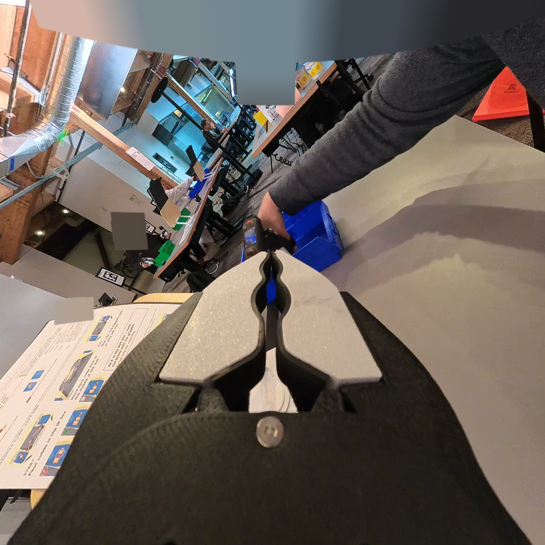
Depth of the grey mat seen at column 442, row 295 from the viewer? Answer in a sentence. Measured from the camera, the grey mat seen at column 442, row 295 is 14.1 inches away.
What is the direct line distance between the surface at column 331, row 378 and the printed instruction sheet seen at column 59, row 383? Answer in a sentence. The surface at column 331, row 378 and the printed instruction sheet seen at column 59, row 383 are 20.1 inches apart.
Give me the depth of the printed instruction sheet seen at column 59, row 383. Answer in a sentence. The estimated depth of the printed instruction sheet seen at column 59, row 383 from the camera is 14.9 inches.
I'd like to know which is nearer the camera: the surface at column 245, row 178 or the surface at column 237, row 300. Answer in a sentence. Depth-wise, of the surface at column 245, row 178 and the surface at column 237, row 300, the nearer is the surface at column 237, row 300.
